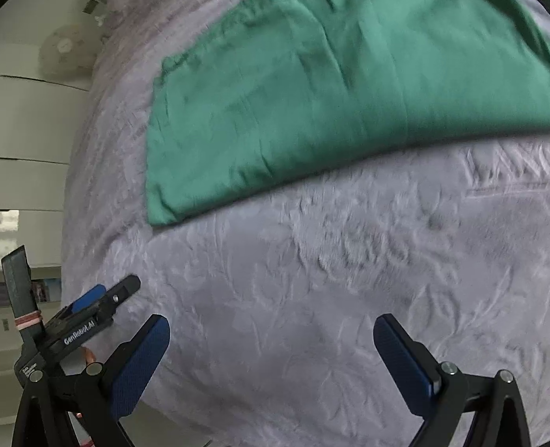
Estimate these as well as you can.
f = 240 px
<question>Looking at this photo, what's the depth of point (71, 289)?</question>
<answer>approximately 507mm</answer>
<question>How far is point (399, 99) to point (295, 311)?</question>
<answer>approximately 174mm</answer>
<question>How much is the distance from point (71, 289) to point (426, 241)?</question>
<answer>approximately 809mm</answer>
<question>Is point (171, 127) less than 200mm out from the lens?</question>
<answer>no</answer>
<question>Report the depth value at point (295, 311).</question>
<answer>approximately 184mm</answer>
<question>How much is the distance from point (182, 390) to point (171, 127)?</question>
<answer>approximately 339mm</answer>
